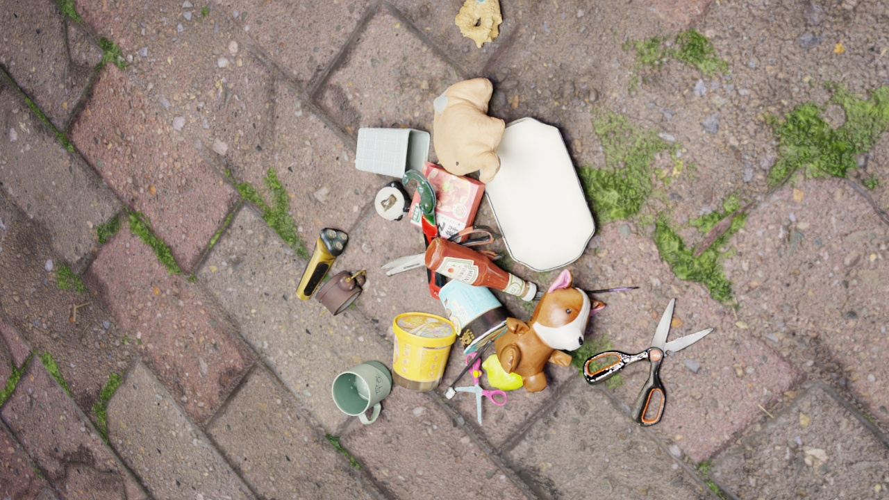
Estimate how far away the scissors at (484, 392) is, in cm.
116.9
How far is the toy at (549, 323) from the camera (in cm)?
107.2
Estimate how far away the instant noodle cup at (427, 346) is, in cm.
117.9
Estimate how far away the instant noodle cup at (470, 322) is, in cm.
114.3
